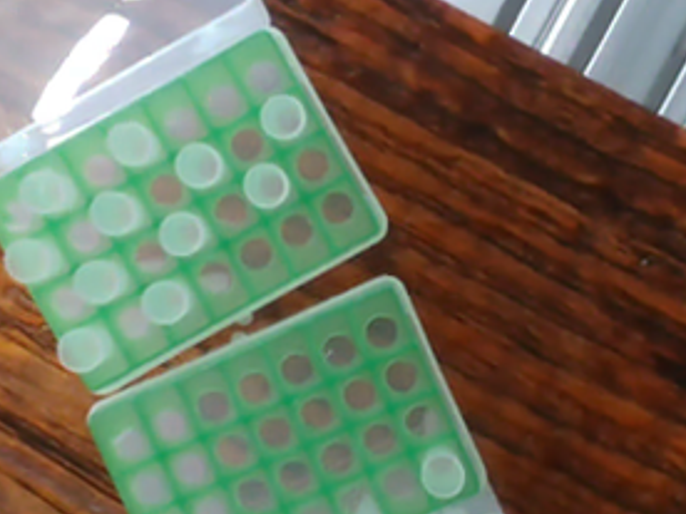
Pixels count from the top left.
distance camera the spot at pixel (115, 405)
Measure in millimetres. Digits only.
405
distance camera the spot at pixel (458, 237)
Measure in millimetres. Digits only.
533
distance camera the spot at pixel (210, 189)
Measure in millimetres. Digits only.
398
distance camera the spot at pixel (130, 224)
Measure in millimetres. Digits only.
392
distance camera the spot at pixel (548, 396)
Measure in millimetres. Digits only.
532
